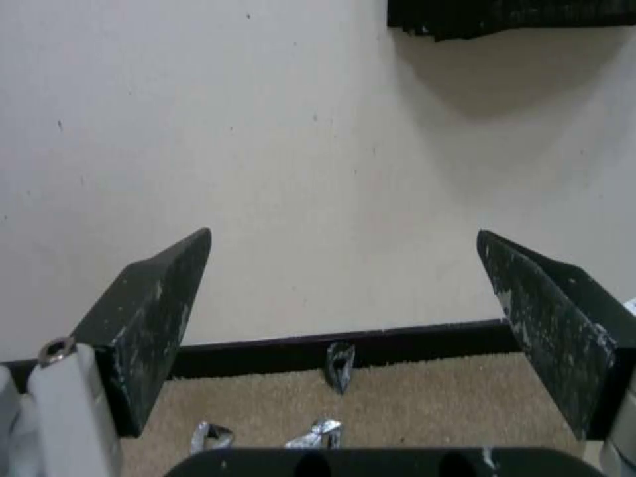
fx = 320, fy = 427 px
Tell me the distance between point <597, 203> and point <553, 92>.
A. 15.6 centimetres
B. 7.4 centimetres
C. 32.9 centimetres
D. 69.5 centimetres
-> A.
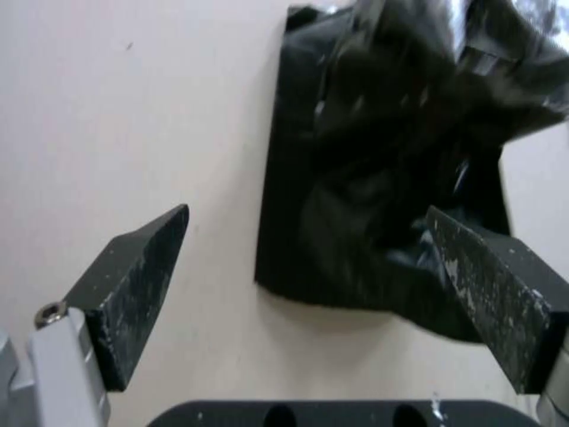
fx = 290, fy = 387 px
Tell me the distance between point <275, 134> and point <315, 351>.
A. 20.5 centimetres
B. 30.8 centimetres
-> B.
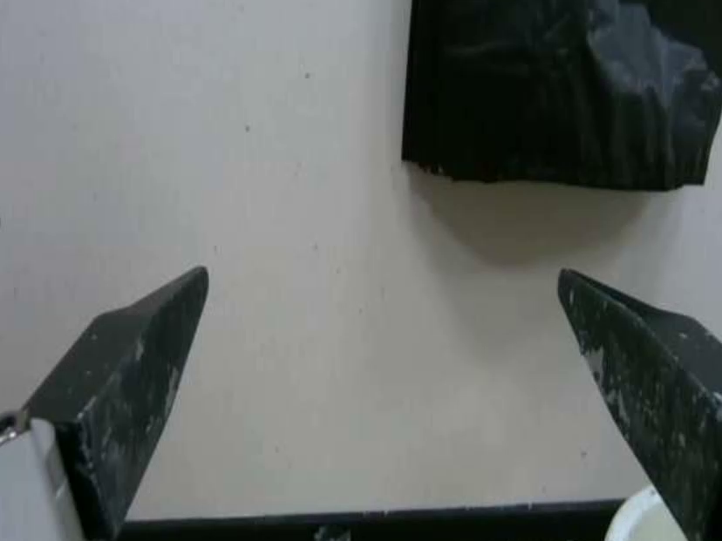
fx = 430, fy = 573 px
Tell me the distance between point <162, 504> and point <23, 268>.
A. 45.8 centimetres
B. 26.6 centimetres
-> B.
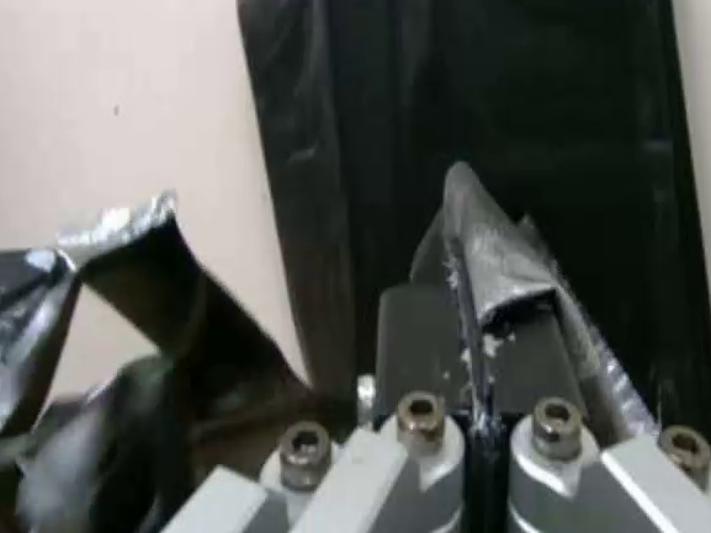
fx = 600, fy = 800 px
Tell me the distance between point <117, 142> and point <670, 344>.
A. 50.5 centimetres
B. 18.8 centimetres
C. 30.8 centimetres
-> A.
